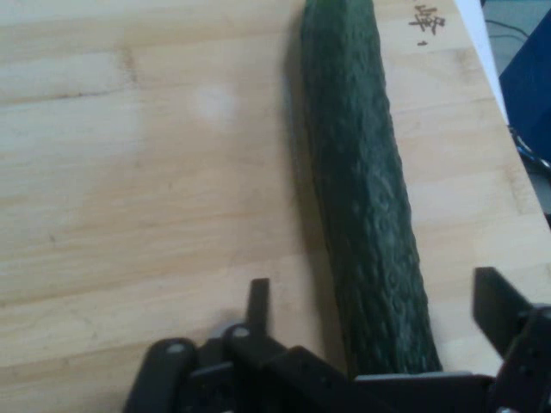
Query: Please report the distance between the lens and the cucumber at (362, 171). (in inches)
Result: 7.9
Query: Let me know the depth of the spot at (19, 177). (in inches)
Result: 9.0
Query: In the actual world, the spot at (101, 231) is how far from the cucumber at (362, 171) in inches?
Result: 4.4
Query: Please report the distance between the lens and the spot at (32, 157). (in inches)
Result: 9.2
